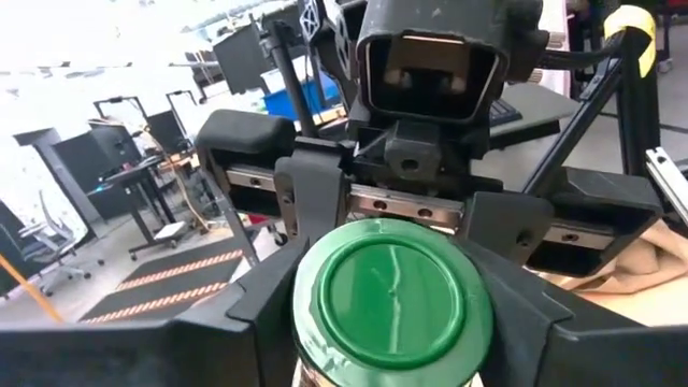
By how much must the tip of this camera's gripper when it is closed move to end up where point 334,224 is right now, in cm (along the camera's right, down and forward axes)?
(-1.5, -0.8, 2.8)

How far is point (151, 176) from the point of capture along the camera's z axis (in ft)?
13.611

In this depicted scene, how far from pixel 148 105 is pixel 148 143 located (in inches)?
35.43

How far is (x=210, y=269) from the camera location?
3.088 metres

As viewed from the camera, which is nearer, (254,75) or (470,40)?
(470,40)

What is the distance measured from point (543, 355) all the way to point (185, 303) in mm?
2992

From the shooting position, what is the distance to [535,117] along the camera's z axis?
0.942 meters

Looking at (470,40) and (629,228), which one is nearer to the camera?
(470,40)

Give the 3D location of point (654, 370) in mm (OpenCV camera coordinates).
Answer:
(37, 21, 41)

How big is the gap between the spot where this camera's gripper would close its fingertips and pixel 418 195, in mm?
52

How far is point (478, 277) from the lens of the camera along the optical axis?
0.082m

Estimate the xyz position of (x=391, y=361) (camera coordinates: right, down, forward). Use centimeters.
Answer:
(0.9, 3.2, 6.7)

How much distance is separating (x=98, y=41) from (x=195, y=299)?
4074 mm

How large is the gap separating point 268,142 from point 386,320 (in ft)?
0.313

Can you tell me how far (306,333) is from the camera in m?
0.071

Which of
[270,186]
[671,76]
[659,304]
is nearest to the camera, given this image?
[270,186]

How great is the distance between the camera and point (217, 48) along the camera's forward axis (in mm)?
2618

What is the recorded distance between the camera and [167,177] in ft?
14.981

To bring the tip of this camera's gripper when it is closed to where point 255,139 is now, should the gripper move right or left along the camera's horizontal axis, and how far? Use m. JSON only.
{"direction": "left", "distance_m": 0.048}

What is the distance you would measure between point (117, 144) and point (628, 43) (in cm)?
472.7

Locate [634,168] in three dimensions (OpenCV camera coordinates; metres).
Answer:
(0.416, -0.041, 0.498)

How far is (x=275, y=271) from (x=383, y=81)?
84mm

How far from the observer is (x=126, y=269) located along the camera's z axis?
12.550ft

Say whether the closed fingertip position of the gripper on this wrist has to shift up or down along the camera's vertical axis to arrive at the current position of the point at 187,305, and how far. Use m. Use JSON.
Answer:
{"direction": "down", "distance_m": 0.800}

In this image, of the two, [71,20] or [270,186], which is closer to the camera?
[270,186]

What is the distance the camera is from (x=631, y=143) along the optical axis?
1.603 feet

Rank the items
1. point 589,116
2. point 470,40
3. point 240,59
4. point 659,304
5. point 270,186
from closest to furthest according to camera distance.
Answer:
point 470,40 → point 270,186 → point 659,304 → point 589,116 → point 240,59
